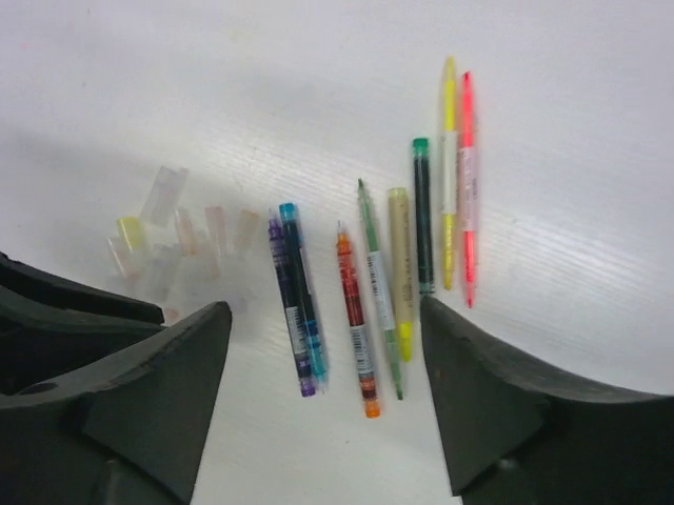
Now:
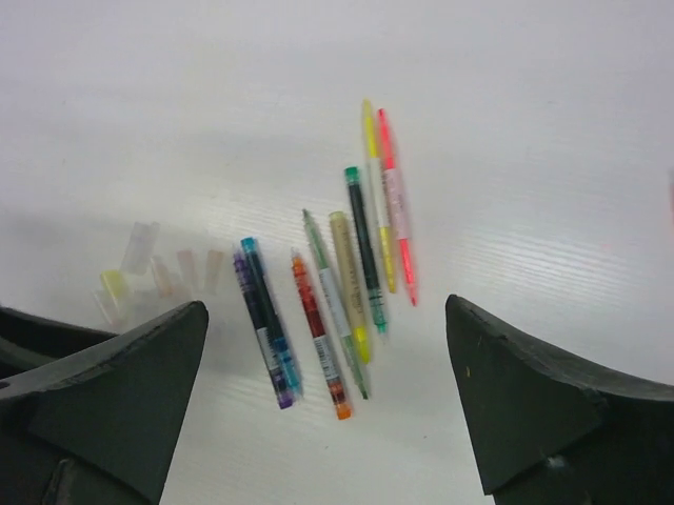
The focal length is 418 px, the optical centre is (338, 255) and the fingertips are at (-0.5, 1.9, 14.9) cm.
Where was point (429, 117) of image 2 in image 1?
[522, 89]
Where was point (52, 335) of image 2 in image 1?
[71, 296]
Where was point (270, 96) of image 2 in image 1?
[335, 37]
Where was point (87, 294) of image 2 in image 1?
[100, 238]
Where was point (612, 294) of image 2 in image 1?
out of view
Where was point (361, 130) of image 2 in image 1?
[439, 95]
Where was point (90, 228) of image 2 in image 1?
[108, 166]
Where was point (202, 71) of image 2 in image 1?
out of view
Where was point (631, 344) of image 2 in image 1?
out of view
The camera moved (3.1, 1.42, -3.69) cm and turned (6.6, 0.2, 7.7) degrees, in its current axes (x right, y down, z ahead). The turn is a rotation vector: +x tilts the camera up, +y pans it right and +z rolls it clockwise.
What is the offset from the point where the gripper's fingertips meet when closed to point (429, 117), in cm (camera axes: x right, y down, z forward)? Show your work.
In image 1: (522, 89)
Lens distortion: small
With the camera's turn undone = (522, 89) rotated by (-6.6, -0.2, -7.7) degrees = (493, 121)
Parallax in x = 493 − 429 = 64 px
Pixels from centre = 493 − 338 = 155 px
Depth = (focal length × move right − pixels from centre × move ahead) ÷ parallax = (418 × 3.1 − 155 × (-3.69)) ÷ 64 = (1295.8 − (-571.95)) ÷ 64 = 1867.75 ÷ 64 = 29.2 cm
Right of the camera = (x − centre x) × depth ÷ focal length = (429 − 338) × 29.2 ÷ 418 = 6.4 cm
Down from the camera = (y − centre y) × depth ÷ focal length = (117 − 255) × 29.2 ÷ 418 = -9.6 cm
From the fingertips = (right, down, depth) − fingertips = (6.4, -9.6, 29.2) − (-0.5, 1.9, 14.9) = (6.9, -11.5, 14.3) cm
Between the fingers? no
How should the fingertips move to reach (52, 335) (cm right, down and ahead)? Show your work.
In image 1: (71, 296)
Lens distortion: small
With the camera's turn undone = (71, 296) rotated by (-6.6, -0.2, -7.7) degrees = (74, 382)
Parallax in y = 382 − 335 = 47 px
Pixels from centre = 382 − 255 = 127 px
Depth = (focal length × move down − pixels from centre × move ahead) ÷ parallax = (418 × 1.42 − 127 × (-3.69)) ÷ 47 = (593.56 − (-468.63)) ÷ 47 = 1062.19 ÷ 47 = 22.6 cm
Right of the camera ≈ -15.8 cm
Down from the camera ≈ 4.4 cm
From the fingertips = (right, down, depth) − fingertips = (-15.8, 4.4, 22.6) − (-0.5, 1.9, 14.9) = (-15.3, 2.5, 7.7) cm
Between the fingers? no
